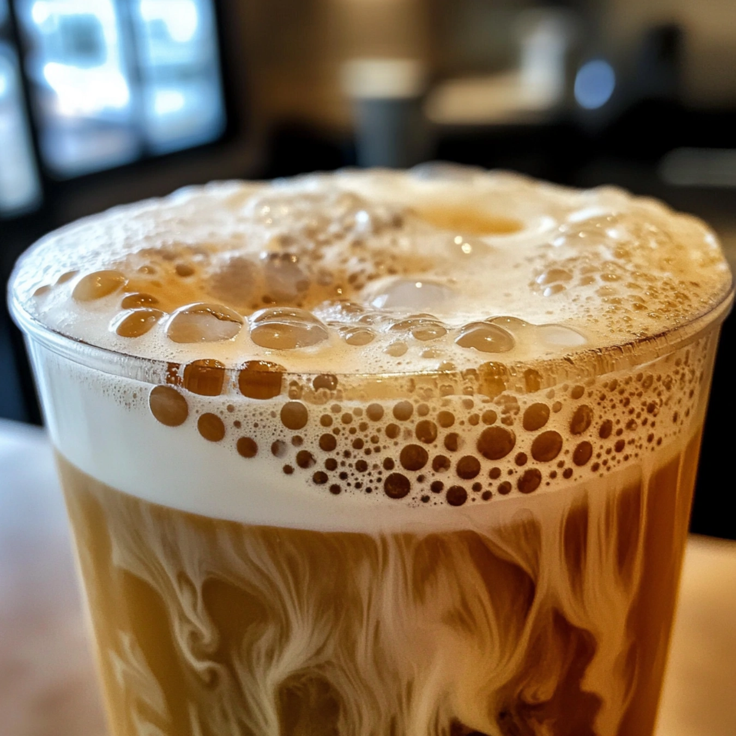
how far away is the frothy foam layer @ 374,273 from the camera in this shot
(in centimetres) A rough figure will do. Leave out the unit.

15

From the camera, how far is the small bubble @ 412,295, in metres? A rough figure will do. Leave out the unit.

0.14

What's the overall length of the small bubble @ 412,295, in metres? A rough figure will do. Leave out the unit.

0.01

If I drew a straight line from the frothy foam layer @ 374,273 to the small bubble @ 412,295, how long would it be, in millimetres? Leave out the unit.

12

